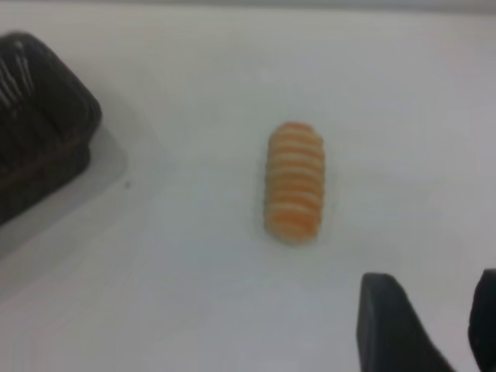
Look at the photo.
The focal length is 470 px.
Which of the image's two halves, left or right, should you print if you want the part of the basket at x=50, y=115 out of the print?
right

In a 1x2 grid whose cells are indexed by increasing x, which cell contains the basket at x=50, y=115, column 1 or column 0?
column 0

